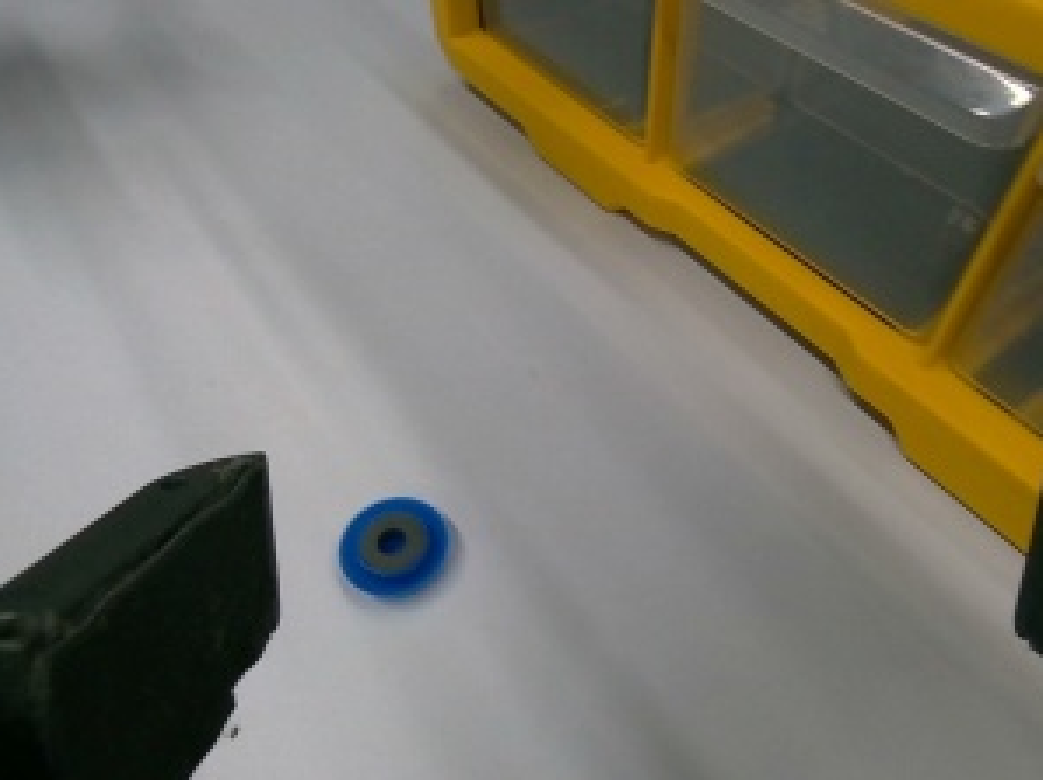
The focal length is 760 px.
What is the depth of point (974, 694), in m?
0.18
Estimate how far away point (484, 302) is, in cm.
26.7
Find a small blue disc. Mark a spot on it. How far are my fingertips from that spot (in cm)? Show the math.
Where the fingertips would meet: at (629, 463), depth ~ 11.2 cm
Small blue disc: at (397, 533), depth ~ 21.0 cm
Forward = object depth - fingertip depth = 21.0 - 11.2 = 9.8 cm
Right of the fingertips ~ -5.6 cm
Down from the fingertips ~ 2.5 cm
Distance = sqrt(forward**2 + right**2 + down**2) = sqrt(9.8**2 + (-5.6)**2 + 2.5**2) = 11.6 cm
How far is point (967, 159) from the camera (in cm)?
17.9
